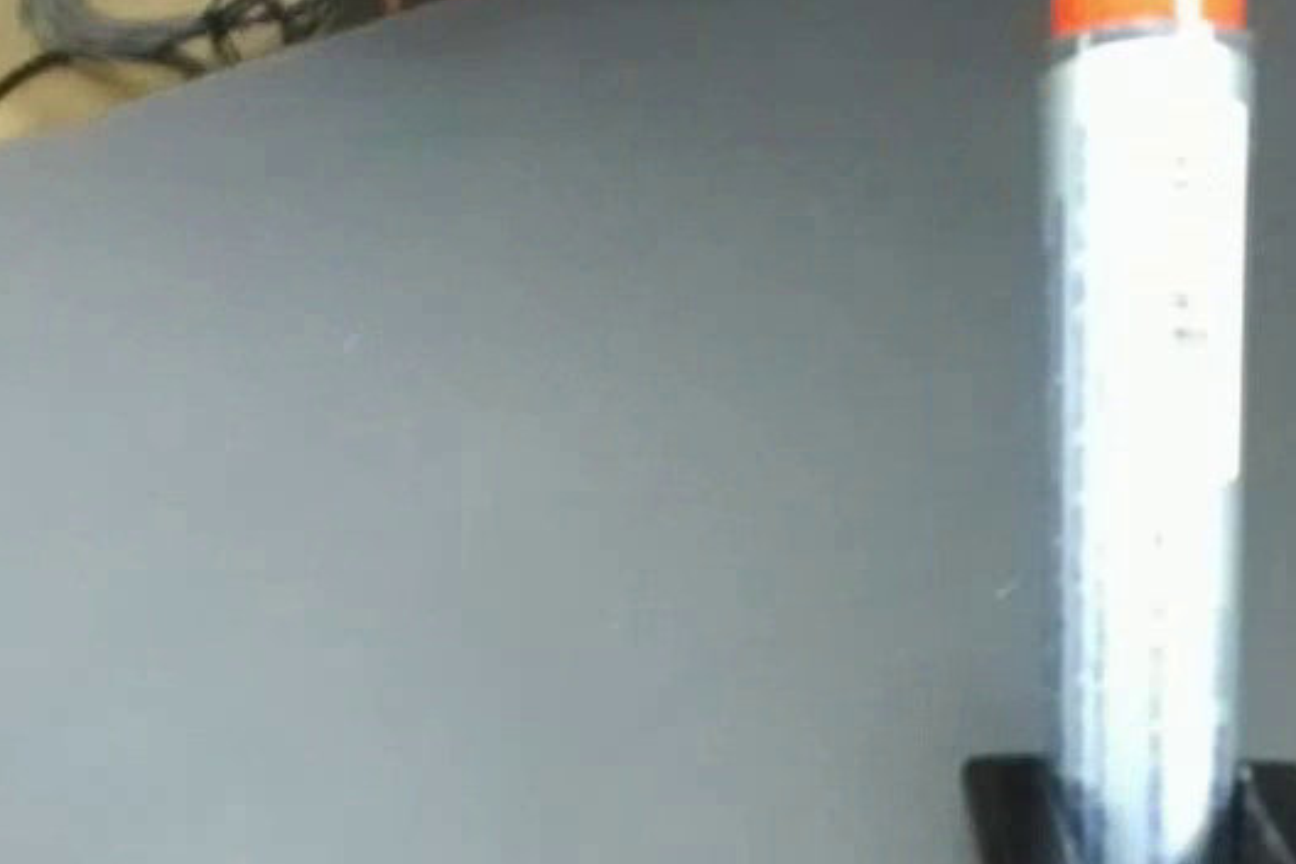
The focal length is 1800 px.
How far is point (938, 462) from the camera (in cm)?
29.3
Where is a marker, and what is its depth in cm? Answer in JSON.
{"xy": [1147, 74], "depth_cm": 15.2}
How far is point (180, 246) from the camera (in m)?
0.29
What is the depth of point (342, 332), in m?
0.29
